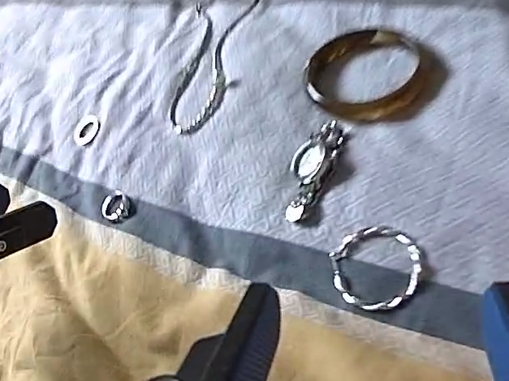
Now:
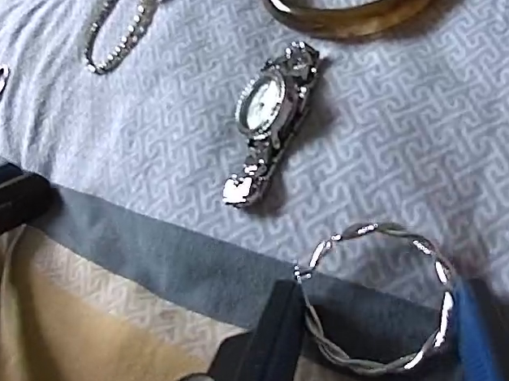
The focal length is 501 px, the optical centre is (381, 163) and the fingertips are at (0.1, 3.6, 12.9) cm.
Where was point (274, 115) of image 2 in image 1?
[316, 169]
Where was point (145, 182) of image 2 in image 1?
[231, 209]
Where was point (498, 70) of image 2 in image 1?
[455, 142]
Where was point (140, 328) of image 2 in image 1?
[230, 295]
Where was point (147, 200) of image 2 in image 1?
[232, 219]
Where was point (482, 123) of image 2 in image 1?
[443, 174]
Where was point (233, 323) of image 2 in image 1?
[291, 288]
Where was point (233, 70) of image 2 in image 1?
[287, 138]
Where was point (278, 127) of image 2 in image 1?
[319, 176]
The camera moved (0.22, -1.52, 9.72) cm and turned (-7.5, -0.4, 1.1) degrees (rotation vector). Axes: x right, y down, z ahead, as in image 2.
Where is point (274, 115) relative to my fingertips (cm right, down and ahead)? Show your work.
In image 1: (316, 169)
Lens distortion: small
Corrected for the turn = (316, 169) rotated by (7.5, 0.4, -1.1) degrees = (319, 104)
Shift in x = 319 - 274 = 45 px
Pixels from centre = 319 - 381 = -62 px
Depth = (focal length · move right - pixels from centre · move ahead) / shift = (501 · 0.22 - (-62) · 9.72) / 45 = (110.22 - (-602.64)) / 45 = 712.86 / 45 = 15.8 cm
Right of the camera = (x - centre x) · depth / focal length = (274 - 381) · 15.8 / 501 = -3.4 cm
Down from the camera = (y - centre y) · depth / focal length = (115 - 163) · 15.8 / 501 = -1.5 cm
From the fingertips = (right, down, depth) - fingertips = (-3.4, -1.5, 15.8) - (0.1, 3.6, 12.9) = (-3.5, -5.1, 2.9) cm
Between the fingers? no
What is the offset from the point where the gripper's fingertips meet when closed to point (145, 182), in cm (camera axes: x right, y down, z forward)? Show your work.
In image 1: (231, 209)
Lens distortion: too large to triangulate
Estimated depth ≈ 15.4 cm
Right of the camera ≈ -7.9 cm
Down from the camera ≈ 0.6 cm
From the fingertips = (right, down, depth) - fingertips = (-7.9, 0.6, 15.4) - (0.1, 3.6, 12.9) = (-8.0, -3.0, 2.5) cm
Between the fingers? no
